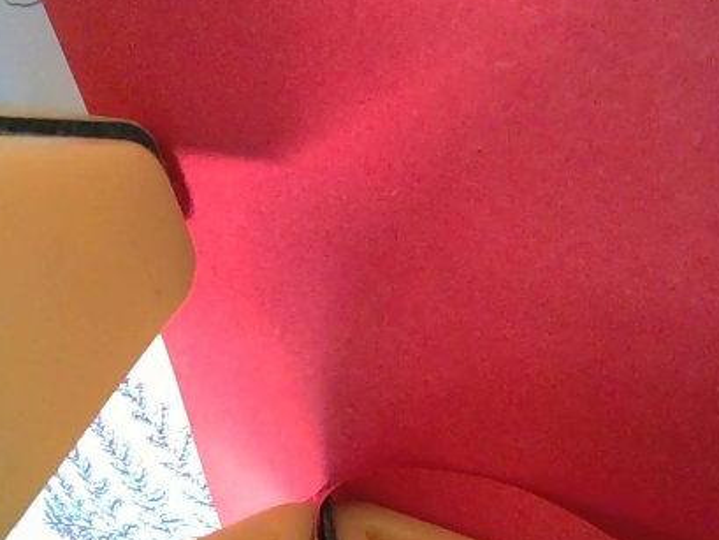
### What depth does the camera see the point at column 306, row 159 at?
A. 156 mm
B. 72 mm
B. 72 mm

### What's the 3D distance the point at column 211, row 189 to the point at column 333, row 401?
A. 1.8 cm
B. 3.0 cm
B. 3.0 cm

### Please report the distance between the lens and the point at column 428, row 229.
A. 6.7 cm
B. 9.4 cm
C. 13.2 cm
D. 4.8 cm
A. 6.7 cm

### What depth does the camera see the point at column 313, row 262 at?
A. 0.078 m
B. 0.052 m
A. 0.078 m

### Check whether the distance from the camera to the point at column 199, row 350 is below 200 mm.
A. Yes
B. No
A. Yes

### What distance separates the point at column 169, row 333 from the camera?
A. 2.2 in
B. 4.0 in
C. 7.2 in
B. 4.0 in

